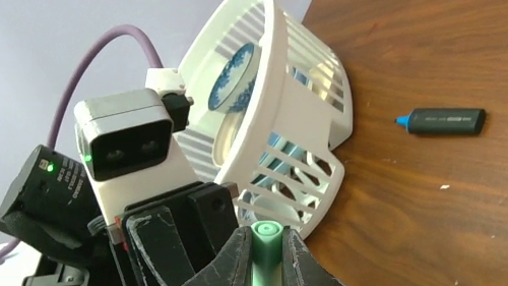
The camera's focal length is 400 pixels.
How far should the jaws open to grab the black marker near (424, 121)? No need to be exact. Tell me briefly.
The black marker near (424, 121) measures 2 cm across.

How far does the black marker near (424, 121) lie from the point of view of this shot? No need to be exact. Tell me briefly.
The estimated depth of the black marker near (424, 121) from the camera is 39 cm.

